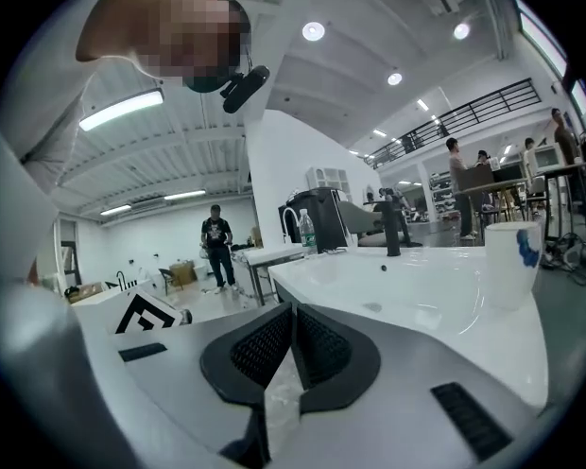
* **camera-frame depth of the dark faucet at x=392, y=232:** 0.39m
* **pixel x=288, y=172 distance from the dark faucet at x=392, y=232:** 2.57m
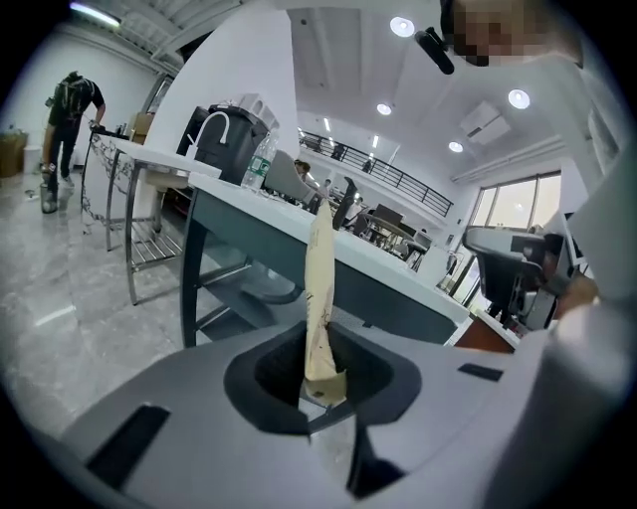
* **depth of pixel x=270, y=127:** 2.24m
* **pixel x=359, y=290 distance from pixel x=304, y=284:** 0.10m
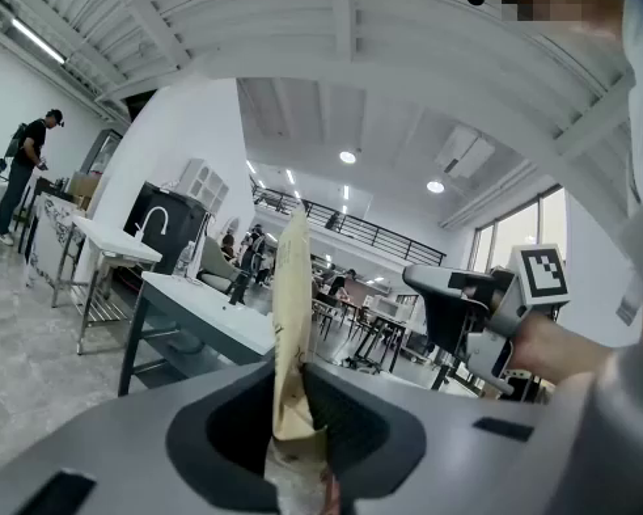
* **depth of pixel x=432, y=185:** 5.56m
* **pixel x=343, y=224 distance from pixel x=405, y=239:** 2.19m
